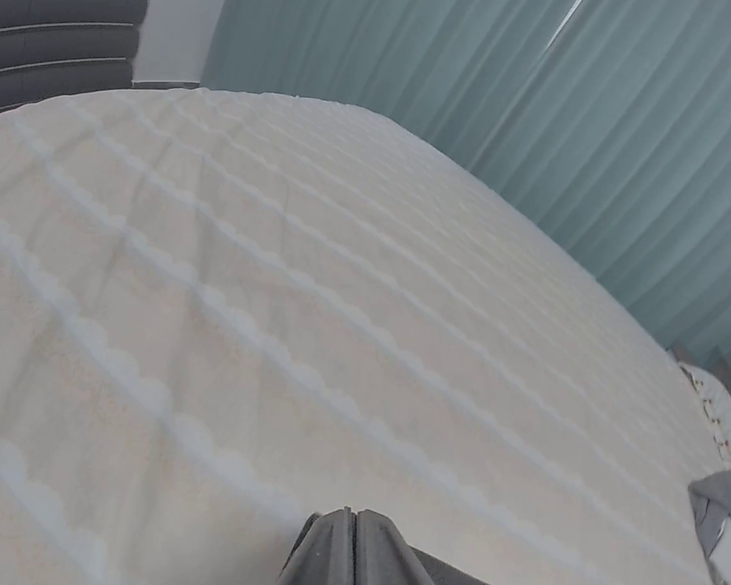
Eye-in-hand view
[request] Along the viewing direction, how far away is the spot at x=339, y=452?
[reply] Roughly 0.179 m
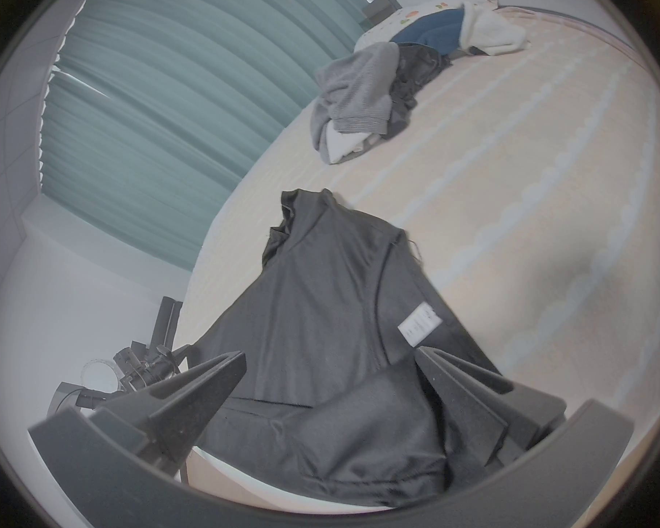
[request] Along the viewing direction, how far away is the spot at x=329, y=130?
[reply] Roughly 0.301 m
